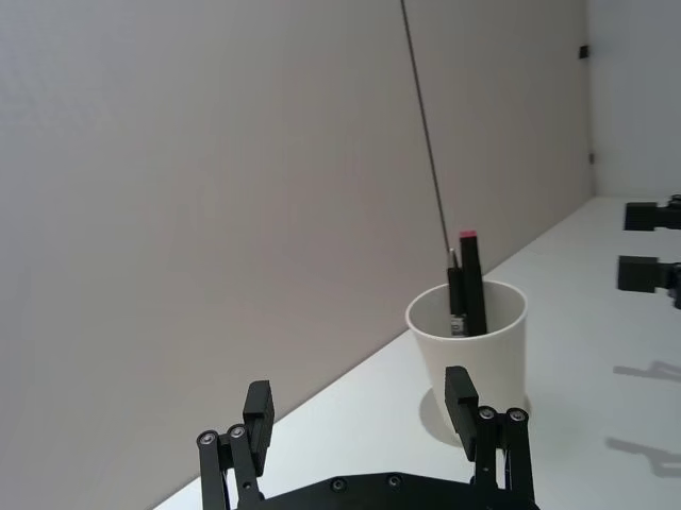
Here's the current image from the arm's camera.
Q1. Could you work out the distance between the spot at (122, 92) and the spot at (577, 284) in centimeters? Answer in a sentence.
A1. The distance of the spot at (122, 92) from the spot at (577, 284) is about 53.0 centimetres.

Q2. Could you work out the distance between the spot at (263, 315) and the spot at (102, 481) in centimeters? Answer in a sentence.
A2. The distance of the spot at (263, 315) from the spot at (102, 481) is about 17.8 centimetres.

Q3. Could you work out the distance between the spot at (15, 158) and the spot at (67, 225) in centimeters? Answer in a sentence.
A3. The distance of the spot at (15, 158) from the spot at (67, 225) is about 5.1 centimetres.

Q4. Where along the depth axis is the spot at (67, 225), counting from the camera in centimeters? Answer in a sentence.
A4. The distance between the lens and the spot at (67, 225) is 29.1 centimetres.

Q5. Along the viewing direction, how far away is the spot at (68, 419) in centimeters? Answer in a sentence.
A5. Measured from the camera, the spot at (68, 419) is 30.4 centimetres away.

